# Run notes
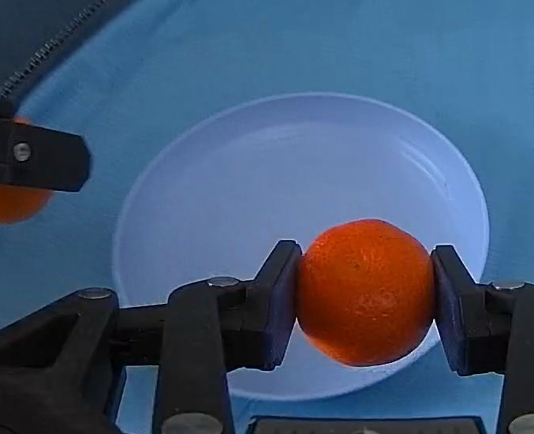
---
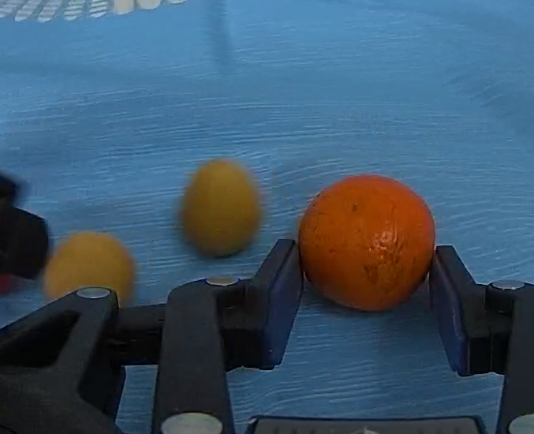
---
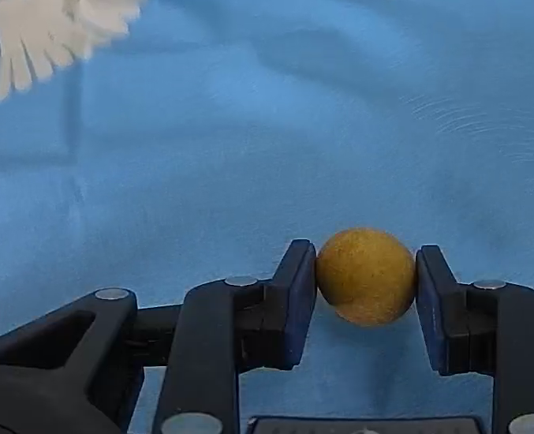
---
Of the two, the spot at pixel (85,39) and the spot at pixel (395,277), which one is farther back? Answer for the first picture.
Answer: spot at pixel (85,39)
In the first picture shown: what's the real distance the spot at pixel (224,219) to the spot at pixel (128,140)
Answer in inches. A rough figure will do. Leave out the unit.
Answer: 4
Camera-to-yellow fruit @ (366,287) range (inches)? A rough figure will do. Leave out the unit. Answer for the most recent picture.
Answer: 5
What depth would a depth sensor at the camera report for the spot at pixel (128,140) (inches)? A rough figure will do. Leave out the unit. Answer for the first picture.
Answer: 16
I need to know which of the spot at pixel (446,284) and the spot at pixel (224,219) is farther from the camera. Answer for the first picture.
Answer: spot at pixel (224,219)
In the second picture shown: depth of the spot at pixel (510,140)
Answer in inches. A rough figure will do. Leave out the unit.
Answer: 8
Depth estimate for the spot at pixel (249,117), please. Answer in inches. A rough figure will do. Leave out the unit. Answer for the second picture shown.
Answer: 9
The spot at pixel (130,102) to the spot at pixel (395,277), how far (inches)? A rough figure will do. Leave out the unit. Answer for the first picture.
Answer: 13
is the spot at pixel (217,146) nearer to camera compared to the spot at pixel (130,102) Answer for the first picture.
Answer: yep
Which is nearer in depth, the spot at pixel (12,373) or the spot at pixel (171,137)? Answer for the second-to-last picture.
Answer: spot at pixel (12,373)
